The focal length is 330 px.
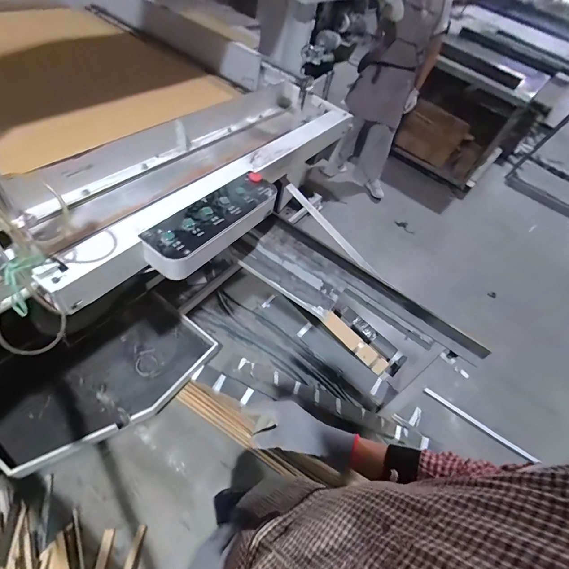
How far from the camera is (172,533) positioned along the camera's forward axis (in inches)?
46.03

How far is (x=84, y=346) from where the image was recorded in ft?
4.47

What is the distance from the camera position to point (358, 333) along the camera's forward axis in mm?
1770

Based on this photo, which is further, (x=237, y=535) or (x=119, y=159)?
(x=119, y=159)

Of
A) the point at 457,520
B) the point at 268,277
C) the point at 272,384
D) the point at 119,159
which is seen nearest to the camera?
the point at 457,520

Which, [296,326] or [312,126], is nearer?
[312,126]

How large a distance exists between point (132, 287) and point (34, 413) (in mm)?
603

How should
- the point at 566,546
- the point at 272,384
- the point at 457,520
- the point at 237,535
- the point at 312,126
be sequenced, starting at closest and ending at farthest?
the point at 566,546, the point at 457,520, the point at 237,535, the point at 312,126, the point at 272,384

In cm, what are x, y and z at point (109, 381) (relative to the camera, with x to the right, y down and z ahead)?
(-70.8, 39.2, 133.9)

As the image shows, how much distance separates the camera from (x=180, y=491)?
1252 mm

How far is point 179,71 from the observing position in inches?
53.45

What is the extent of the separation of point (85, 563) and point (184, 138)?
55.99 inches

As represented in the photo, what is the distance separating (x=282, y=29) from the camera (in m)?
1.41

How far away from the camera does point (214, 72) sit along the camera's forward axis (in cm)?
133.8

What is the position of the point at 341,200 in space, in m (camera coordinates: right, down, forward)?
(0.436, -0.646, 2.538)

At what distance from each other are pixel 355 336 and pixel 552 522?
1574 millimetres

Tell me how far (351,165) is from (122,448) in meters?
2.51

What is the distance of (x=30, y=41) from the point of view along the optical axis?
135.2 centimetres

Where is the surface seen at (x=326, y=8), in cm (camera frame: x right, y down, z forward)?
(19.7, -131.2, 157.3)

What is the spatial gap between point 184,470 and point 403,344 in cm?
123.0

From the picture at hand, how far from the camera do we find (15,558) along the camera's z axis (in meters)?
1.03

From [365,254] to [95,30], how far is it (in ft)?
7.42

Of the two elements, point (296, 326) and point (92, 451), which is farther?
point (296, 326)
